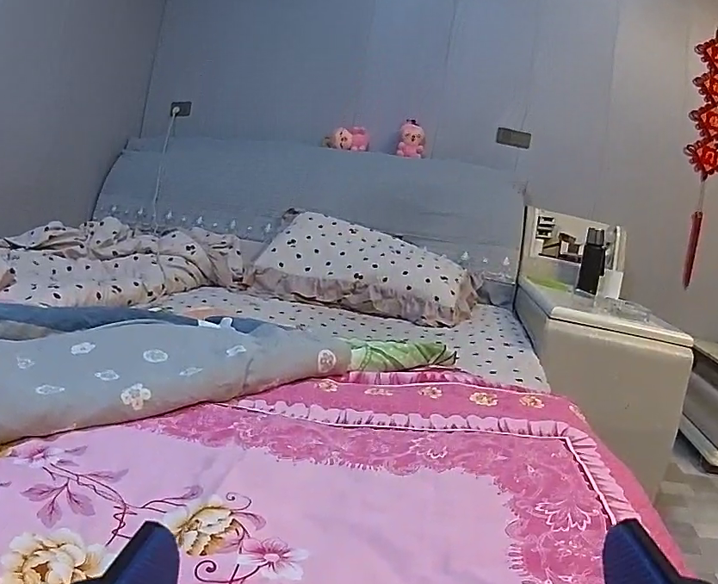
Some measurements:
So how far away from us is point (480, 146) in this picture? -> Looks like 240 centimeters.
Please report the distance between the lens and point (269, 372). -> About 84 centimeters.
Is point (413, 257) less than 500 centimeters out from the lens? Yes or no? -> Yes.
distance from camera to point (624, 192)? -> It's about 230 centimeters away.
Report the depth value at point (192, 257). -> The camera is 179 centimeters from point (192, 257).
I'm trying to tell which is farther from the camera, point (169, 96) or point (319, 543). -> Point (169, 96) is further away.
